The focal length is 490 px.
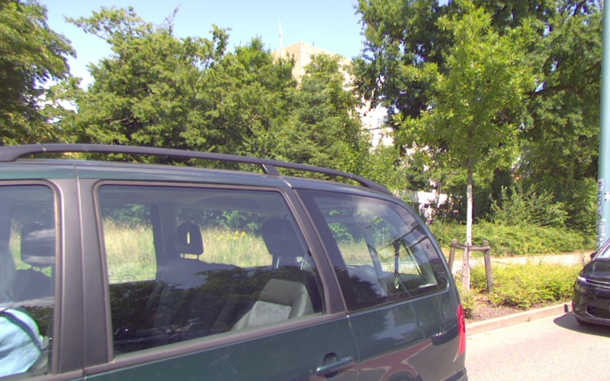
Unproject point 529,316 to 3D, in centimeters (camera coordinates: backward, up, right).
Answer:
(-812, -201, 372)

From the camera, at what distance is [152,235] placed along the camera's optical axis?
1.61 m

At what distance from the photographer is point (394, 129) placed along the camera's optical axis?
9.11 metres

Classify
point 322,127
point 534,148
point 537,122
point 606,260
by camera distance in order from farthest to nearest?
point 534,148
point 537,122
point 322,127
point 606,260

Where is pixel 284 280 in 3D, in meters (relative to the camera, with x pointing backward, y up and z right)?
(-3.66, -0.65, -0.16)

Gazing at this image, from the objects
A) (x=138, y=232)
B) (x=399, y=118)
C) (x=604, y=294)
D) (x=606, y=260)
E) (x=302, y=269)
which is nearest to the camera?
(x=138, y=232)

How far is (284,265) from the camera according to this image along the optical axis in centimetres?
376

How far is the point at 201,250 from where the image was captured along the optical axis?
2866mm

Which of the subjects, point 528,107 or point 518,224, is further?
point 528,107

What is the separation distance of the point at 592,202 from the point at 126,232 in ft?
99.9

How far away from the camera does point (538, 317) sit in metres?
8.29

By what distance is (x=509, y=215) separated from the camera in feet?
75.3

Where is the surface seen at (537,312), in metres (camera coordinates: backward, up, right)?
(-8.34, -2.00, 3.96)

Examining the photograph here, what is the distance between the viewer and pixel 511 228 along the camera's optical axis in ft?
70.6

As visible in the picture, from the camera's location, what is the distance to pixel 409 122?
8.59m

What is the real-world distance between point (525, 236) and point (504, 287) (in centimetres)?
1401

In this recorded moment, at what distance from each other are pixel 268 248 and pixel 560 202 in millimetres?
25640

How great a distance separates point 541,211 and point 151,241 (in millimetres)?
25615

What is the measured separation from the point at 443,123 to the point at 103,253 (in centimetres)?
787

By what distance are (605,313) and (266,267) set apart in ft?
18.6

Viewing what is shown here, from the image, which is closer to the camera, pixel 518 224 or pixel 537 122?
pixel 518 224

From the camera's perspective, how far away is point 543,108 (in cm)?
2312

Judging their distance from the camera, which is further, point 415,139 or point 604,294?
point 415,139
